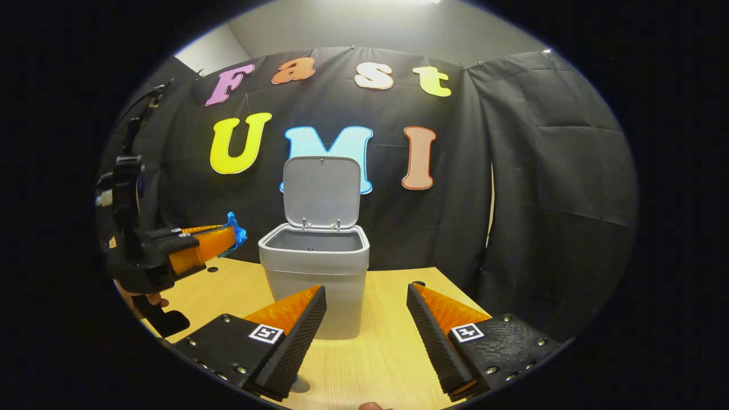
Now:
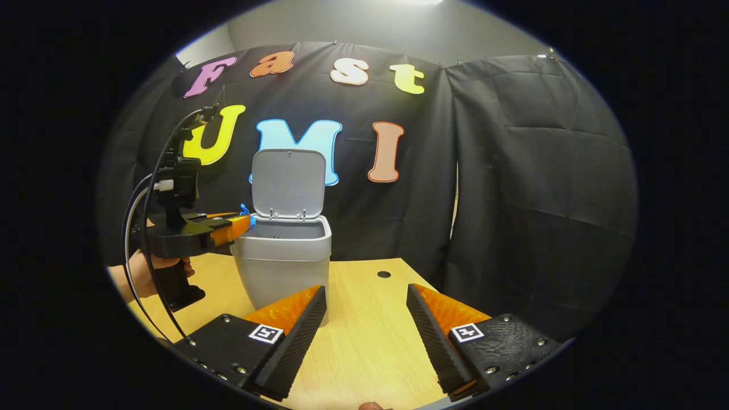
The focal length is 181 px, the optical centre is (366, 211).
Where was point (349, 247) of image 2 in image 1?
[384, 257]
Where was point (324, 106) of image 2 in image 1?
[352, 112]
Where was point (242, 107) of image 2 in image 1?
[268, 115]
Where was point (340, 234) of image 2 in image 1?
[375, 244]
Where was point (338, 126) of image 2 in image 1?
[369, 132]
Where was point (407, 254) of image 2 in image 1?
[442, 263]
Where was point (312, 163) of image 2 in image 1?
[345, 170]
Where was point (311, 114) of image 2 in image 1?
[340, 121]
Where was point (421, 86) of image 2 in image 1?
[448, 88]
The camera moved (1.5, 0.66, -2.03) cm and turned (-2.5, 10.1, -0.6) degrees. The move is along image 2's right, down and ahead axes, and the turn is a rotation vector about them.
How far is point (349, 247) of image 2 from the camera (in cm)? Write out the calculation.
Match in image 1: (384, 257)
Lens distortion: too large to triangulate
Estimated depth ≈ 80.0 cm
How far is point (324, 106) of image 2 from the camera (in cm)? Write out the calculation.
Match in image 1: (352, 112)
Lens distortion: too large to triangulate
Estimated depth ≈ 61.3 cm
